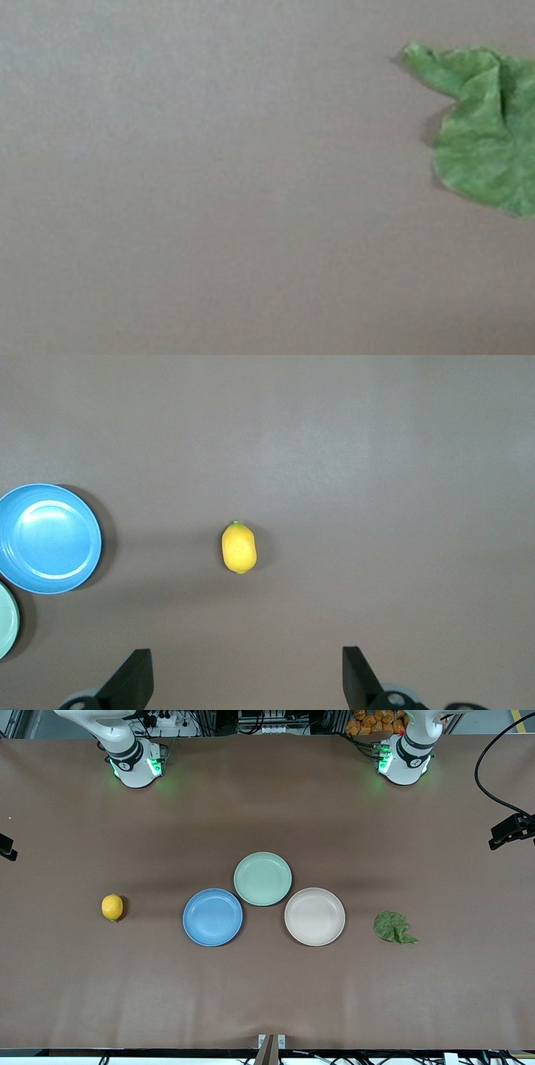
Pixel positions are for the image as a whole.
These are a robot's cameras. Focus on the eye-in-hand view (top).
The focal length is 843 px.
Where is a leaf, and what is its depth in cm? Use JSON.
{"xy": [510, 128], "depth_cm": 57.7}
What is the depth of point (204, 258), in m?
0.600
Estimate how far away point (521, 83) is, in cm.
56.9
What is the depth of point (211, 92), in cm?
58.1
